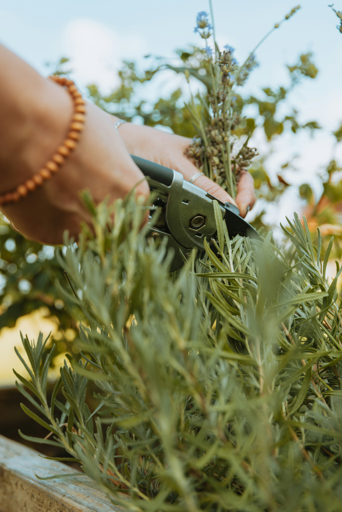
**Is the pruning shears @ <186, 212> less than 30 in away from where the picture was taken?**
Yep.

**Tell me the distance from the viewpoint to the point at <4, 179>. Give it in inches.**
Approximately 11.7 in.

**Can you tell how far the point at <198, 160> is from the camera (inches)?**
Approximately 20.4 in.

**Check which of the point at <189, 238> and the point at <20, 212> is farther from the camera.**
The point at <189, 238>.

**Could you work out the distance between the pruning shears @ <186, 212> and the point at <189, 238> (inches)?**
Approximately 1.0 in.

